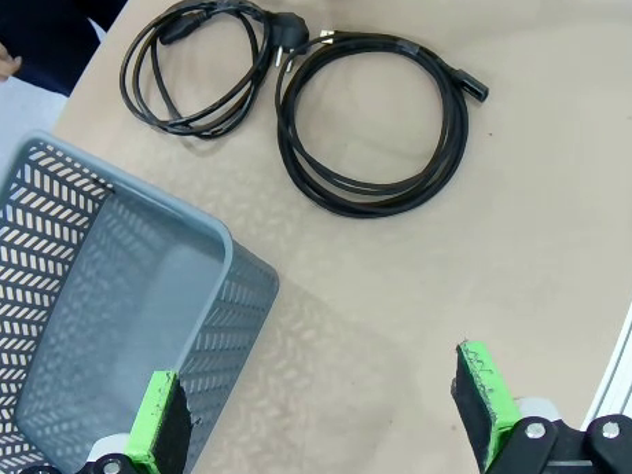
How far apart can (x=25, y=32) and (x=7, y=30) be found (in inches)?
1.48

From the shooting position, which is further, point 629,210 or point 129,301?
point 129,301

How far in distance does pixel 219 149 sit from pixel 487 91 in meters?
0.244

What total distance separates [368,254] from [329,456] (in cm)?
16.7

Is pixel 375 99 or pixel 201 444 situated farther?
pixel 375 99

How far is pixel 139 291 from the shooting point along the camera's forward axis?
1.421 ft

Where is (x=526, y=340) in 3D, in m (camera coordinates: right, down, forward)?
(0.163, 0.081, 0.356)

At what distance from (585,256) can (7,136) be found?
1912 millimetres

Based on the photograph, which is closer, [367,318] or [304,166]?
[367,318]

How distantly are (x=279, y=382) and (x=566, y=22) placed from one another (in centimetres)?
41.4

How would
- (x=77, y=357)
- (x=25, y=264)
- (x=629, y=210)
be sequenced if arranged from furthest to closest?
(x=77, y=357) > (x=25, y=264) > (x=629, y=210)

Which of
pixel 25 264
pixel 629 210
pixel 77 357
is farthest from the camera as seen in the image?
pixel 77 357

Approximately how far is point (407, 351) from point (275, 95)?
242mm

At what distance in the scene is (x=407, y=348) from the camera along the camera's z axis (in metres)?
0.376

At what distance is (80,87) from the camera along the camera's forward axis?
50.8cm

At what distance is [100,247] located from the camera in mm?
451

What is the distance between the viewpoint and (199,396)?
0.337 metres

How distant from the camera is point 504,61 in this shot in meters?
0.402

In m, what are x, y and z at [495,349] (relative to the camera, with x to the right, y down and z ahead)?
(0.138, 0.088, 0.360)

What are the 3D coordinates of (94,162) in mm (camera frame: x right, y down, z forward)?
(-157, -51, 324)

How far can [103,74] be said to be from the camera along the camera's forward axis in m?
0.501

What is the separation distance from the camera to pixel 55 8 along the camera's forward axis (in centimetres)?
74.7

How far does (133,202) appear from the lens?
44.5 cm
